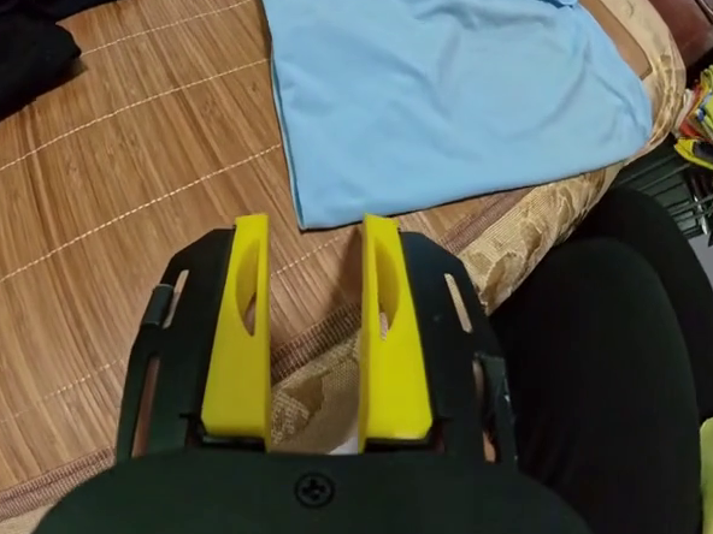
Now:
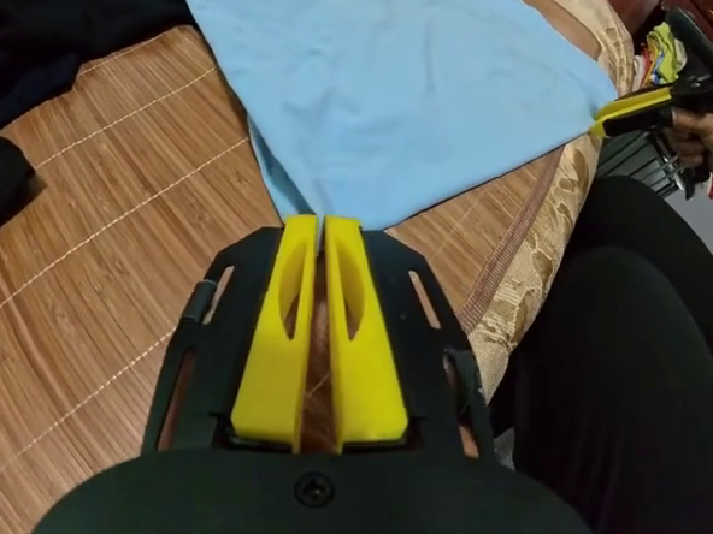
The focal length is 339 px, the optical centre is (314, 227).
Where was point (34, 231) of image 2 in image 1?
[69, 102]
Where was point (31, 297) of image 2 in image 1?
[53, 152]
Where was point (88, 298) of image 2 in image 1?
[100, 160]
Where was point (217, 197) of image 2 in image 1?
[231, 100]
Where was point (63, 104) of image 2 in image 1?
[116, 8]
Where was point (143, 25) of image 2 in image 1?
out of view
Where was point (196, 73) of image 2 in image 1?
[238, 0]
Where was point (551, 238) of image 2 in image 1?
[545, 215]
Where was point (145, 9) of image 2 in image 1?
out of view
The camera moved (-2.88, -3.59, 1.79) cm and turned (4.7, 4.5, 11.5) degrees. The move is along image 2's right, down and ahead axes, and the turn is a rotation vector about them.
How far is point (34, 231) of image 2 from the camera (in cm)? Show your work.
Match in image 1: (69, 102)
Lens distortion: too large to triangulate
Depth ≈ 15.8 cm
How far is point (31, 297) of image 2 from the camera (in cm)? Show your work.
Match in image 1: (53, 152)
Lens distortion: too large to triangulate
Depth ≈ 14.2 cm
